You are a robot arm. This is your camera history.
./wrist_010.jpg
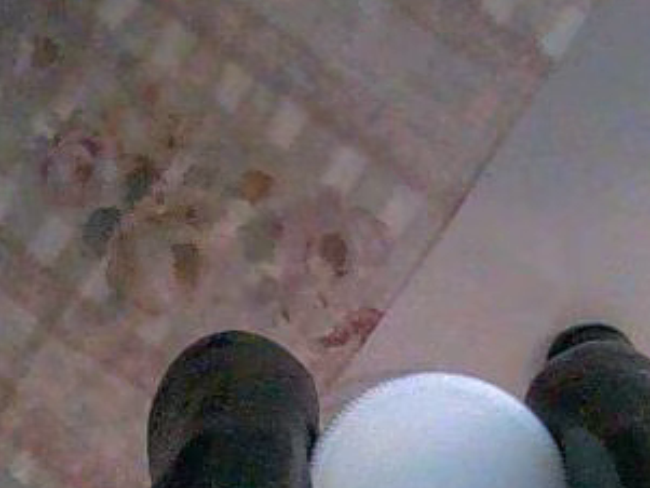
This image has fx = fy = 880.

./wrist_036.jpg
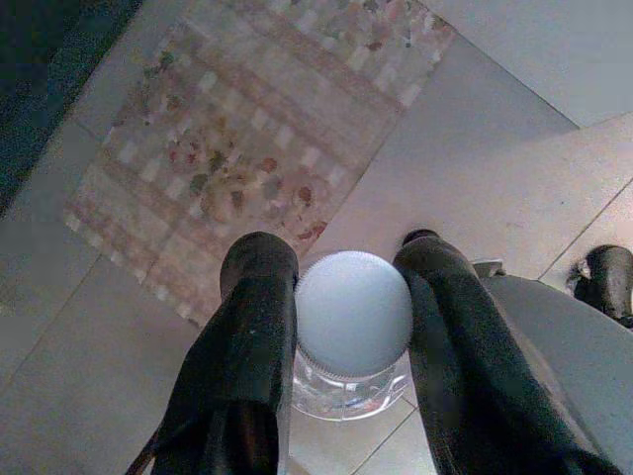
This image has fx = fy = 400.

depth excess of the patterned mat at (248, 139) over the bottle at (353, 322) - 59 centimetres
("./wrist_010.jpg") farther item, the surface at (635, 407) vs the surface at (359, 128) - The surface at (359, 128)
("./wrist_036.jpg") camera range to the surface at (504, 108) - 61 centimetres
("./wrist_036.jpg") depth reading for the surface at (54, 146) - 73 centimetres
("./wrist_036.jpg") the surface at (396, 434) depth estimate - 70 centimetres
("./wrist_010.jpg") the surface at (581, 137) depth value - 64 centimetres
